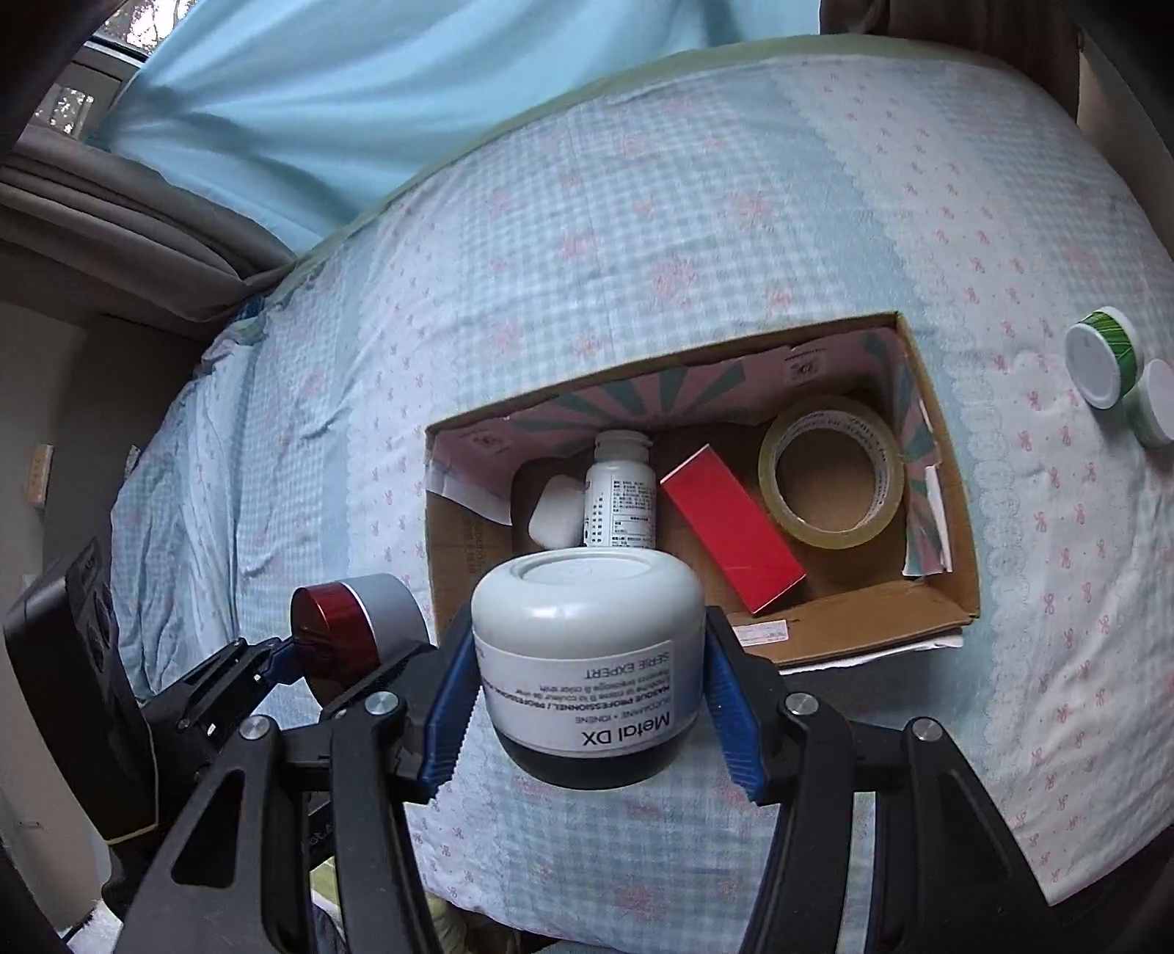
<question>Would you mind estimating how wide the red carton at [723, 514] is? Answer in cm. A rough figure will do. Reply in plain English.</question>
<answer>Approximately 4 centimetres.</answer>
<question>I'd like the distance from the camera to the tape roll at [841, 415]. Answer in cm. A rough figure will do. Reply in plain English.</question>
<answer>24 centimetres from the camera.</answer>
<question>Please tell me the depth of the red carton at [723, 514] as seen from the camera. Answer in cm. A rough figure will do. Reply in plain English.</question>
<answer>26 centimetres, roughly.</answer>
